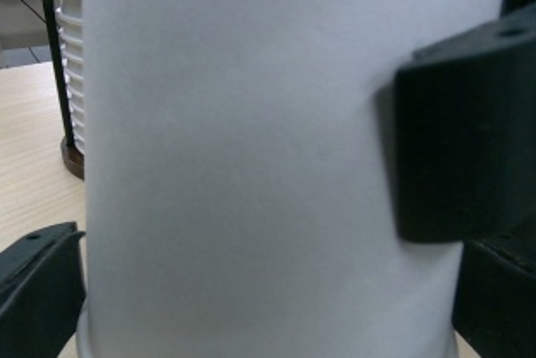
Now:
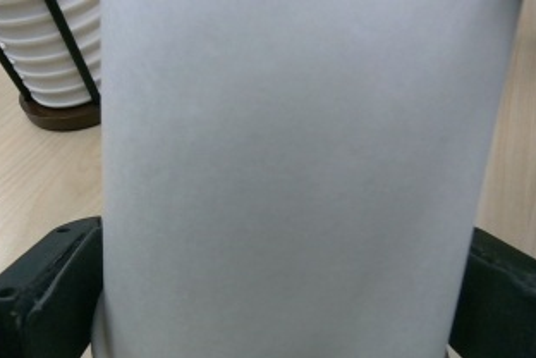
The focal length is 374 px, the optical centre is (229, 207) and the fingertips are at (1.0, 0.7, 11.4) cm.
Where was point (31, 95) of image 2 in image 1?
[75, 142]
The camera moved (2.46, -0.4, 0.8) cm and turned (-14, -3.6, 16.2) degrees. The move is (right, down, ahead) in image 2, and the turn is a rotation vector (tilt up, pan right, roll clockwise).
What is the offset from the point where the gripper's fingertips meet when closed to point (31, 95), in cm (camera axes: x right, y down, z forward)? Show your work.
In image 1: (75, 142)
Lens distortion: small
With the camera's turn undone = (75, 142) rotated by (14, 3.6, -16.2) degrees = (68, 92)
Disparity in x = 68 - 31 = 37 px
Pixels from centre = 68 - 229 = -161 px
Depth = (focal length * move right - pixels from centre * move ahead) / disparity = (374 * 2.46 - (-161) * 0.8) / 37 = (920.04 - (-128.8)) / 37 = 1048.84 / 37 = 28.3 cm
Right of the camera ≈ -15.1 cm
Down from the camera ≈ -8.5 cm
From the fingertips = (right, down, depth) - fingertips = (-15.1, -8.5, 28.3) - (1.0, 0.7, 11.4) = (-16.1, -9.2, 16.9) cm
If I closed now, would that point be between the fingertips? no
